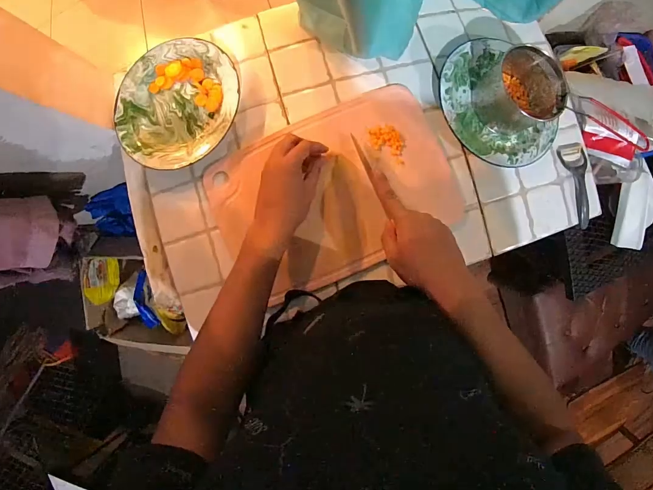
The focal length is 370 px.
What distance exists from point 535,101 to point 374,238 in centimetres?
36.0

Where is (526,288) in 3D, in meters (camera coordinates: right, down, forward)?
(0.663, 0.149, 1.108)

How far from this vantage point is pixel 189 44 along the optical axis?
1.647ft

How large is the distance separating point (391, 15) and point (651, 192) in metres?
0.756

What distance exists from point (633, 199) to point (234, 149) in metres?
0.865

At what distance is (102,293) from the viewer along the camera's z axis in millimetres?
864

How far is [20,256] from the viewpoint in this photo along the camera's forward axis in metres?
0.480

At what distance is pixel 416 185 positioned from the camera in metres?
0.534

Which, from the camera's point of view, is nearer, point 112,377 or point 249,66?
point 249,66

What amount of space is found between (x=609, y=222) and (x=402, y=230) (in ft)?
2.097

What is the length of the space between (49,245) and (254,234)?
404 millimetres

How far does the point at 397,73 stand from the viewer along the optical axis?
0.534 meters

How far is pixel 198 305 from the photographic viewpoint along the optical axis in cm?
55.6

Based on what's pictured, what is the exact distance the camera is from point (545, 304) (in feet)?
3.404

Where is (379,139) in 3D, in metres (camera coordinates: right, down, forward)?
(0.078, -0.154, 0.531)

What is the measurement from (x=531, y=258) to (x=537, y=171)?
625 mm

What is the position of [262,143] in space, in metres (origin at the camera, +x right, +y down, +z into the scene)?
(-0.096, -0.152, 0.540)

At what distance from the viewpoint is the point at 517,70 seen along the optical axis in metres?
0.518

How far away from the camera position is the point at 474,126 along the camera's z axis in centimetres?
53.7
